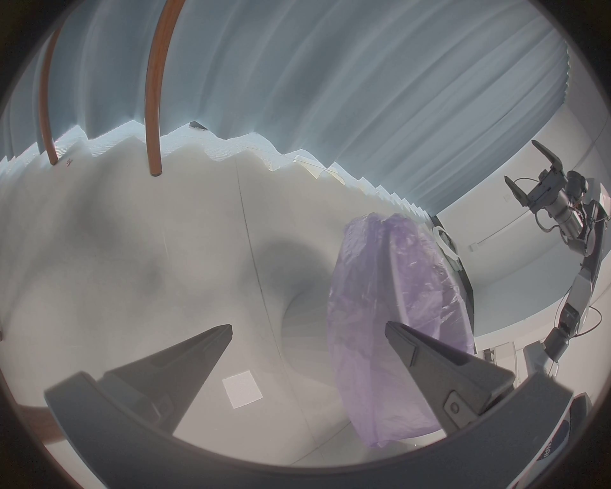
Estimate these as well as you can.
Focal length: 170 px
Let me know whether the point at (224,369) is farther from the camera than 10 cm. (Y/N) Y
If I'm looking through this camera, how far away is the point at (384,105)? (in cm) It's 39.4 cm away.
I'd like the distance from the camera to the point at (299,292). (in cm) 33.2 cm from the camera.
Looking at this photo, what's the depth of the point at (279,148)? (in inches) Maybe 18.5 in.
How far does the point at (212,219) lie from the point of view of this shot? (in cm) The camera is 29.9 cm from the point at (212,219).
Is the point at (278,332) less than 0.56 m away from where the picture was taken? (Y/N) Y
